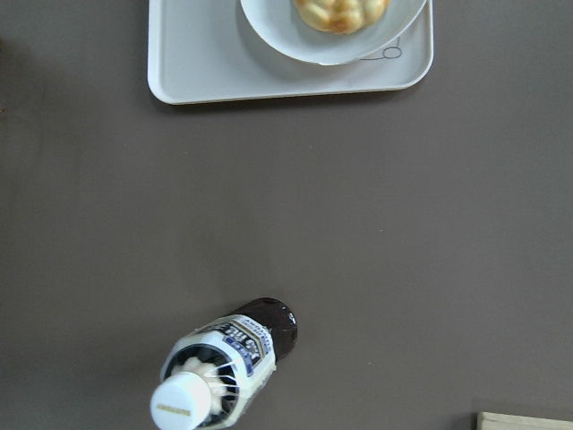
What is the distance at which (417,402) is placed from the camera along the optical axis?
39.5 cm

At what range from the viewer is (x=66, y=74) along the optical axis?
1.647ft

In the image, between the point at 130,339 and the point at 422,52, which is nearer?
the point at 422,52

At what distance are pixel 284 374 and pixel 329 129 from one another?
0.840 ft

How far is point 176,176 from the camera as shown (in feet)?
1.519

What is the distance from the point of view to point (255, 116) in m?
0.448

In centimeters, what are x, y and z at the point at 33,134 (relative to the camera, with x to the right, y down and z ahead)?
(-31.2, -9.7, 50.6)

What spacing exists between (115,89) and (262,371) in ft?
1.217

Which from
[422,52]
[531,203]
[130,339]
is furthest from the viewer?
[130,339]

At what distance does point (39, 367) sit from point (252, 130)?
0.372 meters

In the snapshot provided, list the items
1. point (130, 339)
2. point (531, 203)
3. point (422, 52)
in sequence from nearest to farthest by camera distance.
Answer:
1. point (531, 203)
2. point (422, 52)
3. point (130, 339)

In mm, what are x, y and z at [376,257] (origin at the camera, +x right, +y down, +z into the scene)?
(88, 44, 412)

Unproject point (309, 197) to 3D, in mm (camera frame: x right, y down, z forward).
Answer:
(23, -17, 430)

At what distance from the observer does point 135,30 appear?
48.5 centimetres

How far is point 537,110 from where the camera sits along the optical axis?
390 mm

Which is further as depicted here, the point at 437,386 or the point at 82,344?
the point at 82,344

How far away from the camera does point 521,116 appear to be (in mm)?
392

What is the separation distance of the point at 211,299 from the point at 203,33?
0.296m

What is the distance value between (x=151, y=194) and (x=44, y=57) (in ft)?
0.756

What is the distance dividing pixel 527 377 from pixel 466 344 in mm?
59

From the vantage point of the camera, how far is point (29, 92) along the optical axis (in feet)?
1.679

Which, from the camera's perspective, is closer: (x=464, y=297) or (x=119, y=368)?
(x=464, y=297)

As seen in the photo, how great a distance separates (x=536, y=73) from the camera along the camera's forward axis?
1.285 feet
